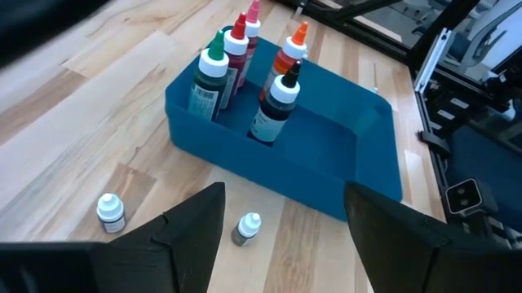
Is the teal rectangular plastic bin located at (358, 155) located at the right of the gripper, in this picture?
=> yes
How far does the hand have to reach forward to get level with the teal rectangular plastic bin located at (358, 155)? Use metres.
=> Approx. 0.270 metres.
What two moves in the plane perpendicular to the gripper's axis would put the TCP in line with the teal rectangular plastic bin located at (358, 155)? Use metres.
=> 0.131 metres to the right and 0.087 metres down.
